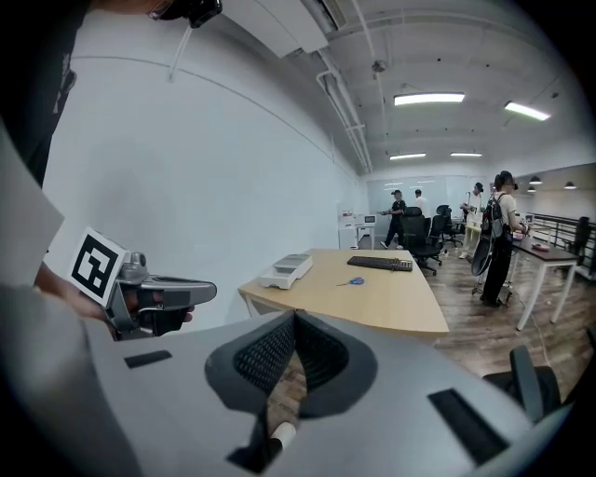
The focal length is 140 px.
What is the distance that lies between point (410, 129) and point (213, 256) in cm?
564.6

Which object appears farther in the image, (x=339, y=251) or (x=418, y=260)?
(x=418, y=260)

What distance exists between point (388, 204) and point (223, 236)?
566.2 cm

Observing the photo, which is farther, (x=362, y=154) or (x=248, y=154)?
(x=362, y=154)

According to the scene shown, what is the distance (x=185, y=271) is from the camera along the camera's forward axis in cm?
55.9

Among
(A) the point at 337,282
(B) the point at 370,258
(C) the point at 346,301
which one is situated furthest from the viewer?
(B) the point at 370,258

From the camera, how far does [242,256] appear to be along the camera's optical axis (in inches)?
33.38

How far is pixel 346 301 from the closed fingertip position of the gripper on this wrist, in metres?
0.546

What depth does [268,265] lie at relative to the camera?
3.428 feet

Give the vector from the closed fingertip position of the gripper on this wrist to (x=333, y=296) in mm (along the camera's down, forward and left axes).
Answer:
(205, 505, -169)

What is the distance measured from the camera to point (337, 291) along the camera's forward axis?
658 millimetres

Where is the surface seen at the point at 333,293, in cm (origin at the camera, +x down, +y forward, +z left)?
(25.2, 64.2, -17.0)

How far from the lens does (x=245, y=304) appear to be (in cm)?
84.8

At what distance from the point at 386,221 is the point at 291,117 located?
4980mm

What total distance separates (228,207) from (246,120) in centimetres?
68.1

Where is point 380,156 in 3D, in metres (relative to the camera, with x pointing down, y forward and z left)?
(-3.142, 4.391, -3.071)

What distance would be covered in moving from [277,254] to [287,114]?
1475mm

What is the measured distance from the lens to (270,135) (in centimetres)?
102.7

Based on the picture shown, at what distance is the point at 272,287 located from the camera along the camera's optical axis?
76.6cm

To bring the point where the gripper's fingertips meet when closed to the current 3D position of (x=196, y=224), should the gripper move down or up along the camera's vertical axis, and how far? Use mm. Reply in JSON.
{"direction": "up", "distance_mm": 131}

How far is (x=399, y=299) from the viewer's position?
494mm

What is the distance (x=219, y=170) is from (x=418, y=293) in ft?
3.909

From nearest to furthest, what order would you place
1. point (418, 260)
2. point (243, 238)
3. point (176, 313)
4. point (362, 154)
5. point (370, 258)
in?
point (176, 313)
point (243, 238)
point (370, 258)
point (418, 260)
point (362, 154)

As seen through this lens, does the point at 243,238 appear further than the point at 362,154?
No

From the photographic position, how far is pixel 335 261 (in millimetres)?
1087

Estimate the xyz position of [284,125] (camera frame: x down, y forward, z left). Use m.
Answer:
(-1.155, 1.175, 0.140)

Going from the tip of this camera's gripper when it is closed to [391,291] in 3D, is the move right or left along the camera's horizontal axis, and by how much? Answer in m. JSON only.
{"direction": "right", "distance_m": 0.443}
